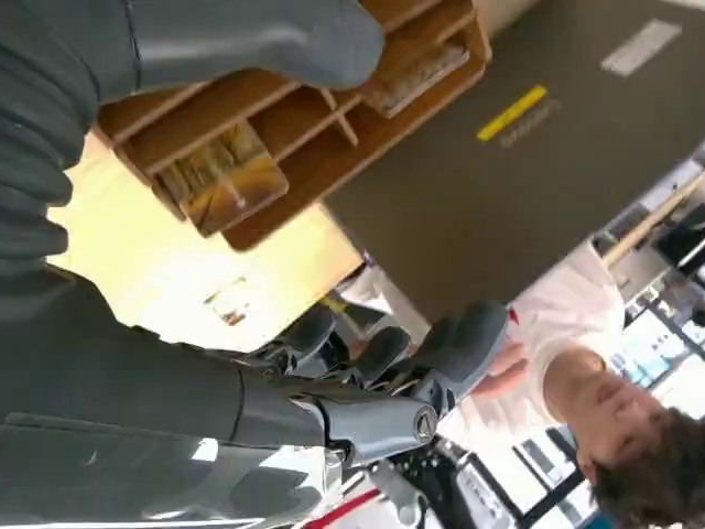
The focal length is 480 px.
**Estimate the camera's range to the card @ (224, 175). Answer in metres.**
0.265

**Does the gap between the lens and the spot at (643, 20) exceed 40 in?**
nope

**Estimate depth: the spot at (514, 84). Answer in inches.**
17.1

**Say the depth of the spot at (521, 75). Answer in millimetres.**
438

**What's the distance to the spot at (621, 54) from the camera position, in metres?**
0.395

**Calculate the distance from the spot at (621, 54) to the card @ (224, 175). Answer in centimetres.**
35.6

